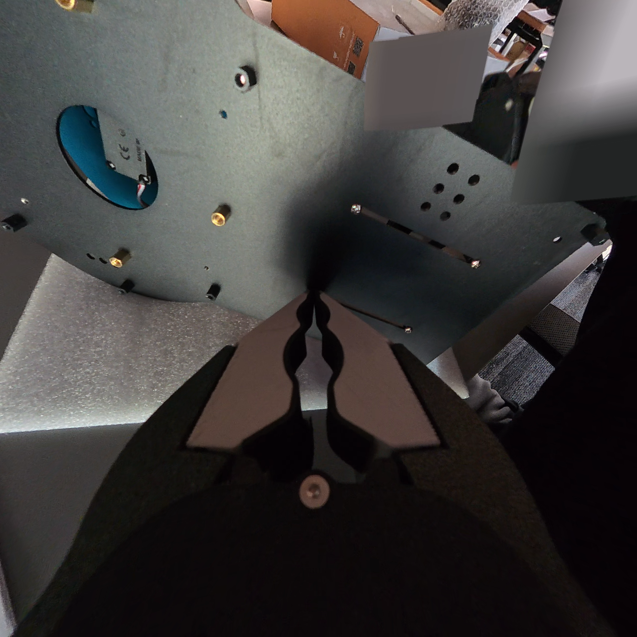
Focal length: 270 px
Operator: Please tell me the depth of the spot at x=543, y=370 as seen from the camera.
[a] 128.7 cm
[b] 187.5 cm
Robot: a
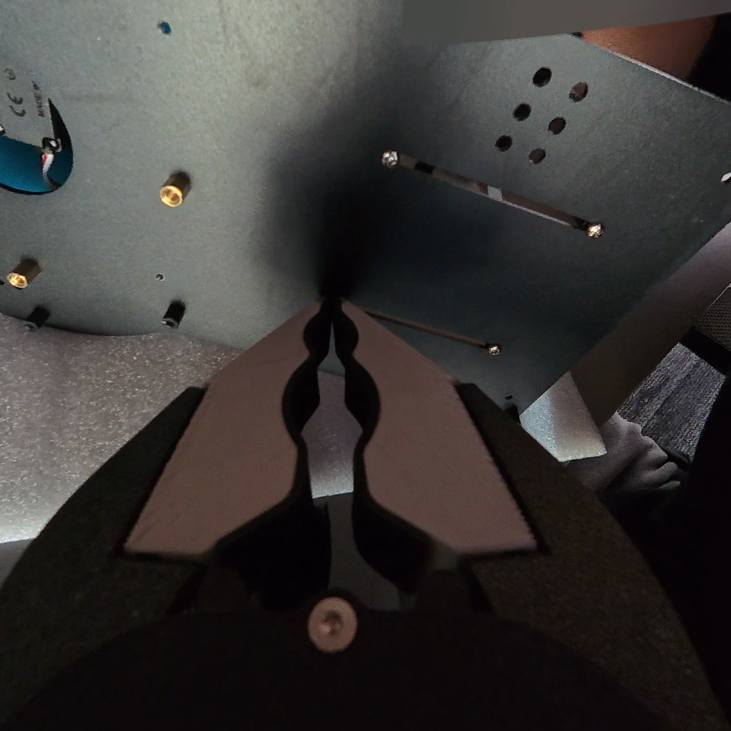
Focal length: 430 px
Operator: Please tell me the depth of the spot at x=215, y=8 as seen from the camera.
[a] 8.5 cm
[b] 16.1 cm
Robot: a
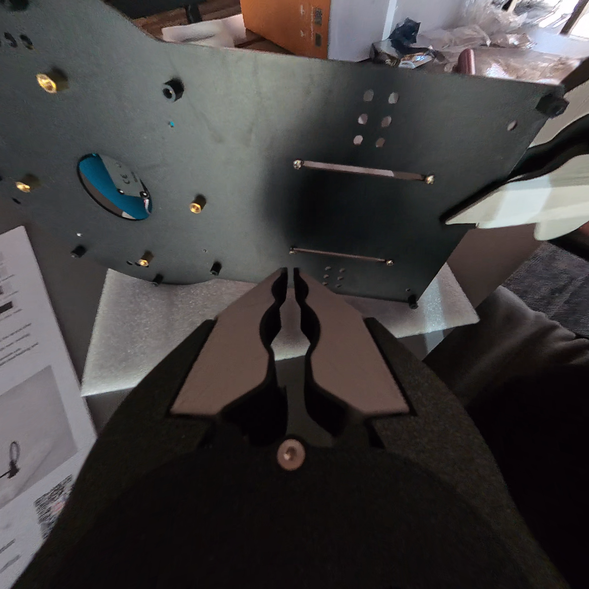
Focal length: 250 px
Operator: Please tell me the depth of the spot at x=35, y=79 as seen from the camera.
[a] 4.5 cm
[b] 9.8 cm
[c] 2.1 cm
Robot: b
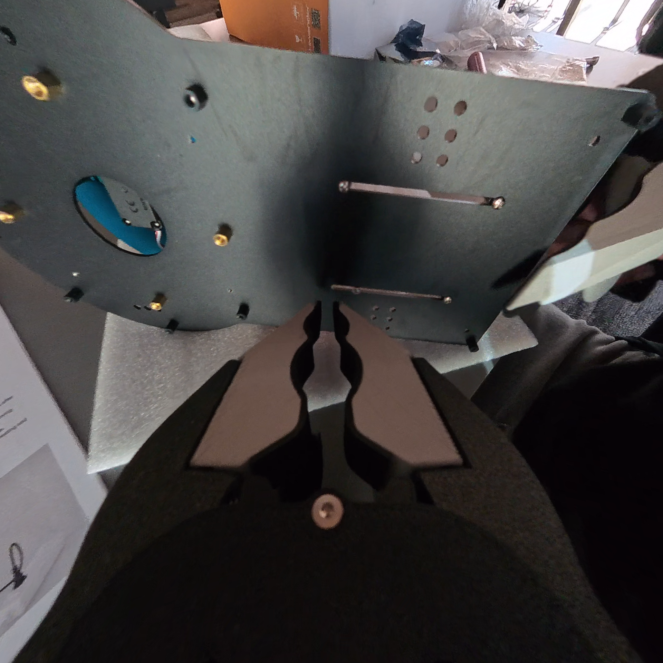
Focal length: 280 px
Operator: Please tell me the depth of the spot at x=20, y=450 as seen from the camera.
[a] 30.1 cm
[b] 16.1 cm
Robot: b
